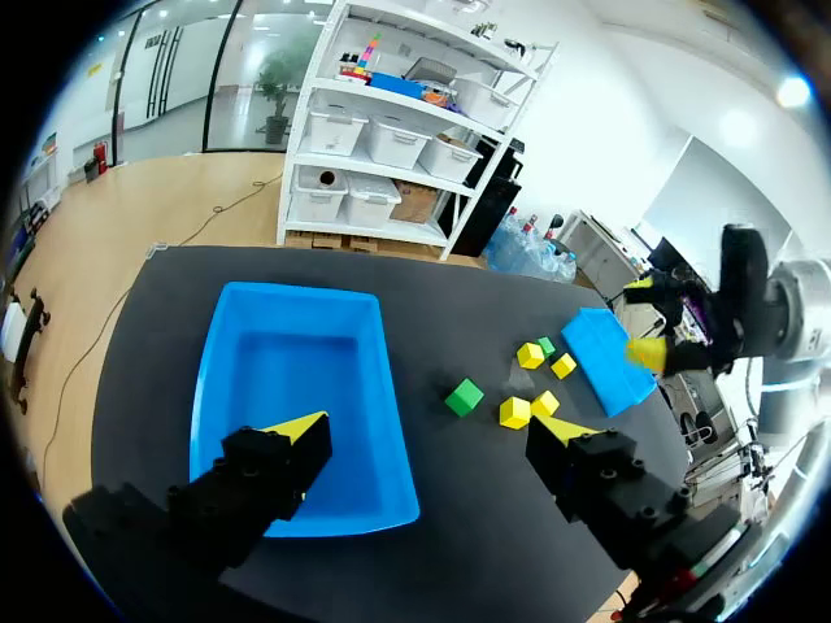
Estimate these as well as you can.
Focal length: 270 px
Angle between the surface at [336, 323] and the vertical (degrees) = 2 degrees
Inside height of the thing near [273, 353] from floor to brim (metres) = 0.067 m
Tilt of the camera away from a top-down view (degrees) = 48 degrees
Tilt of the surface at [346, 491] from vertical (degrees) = 89 degrees
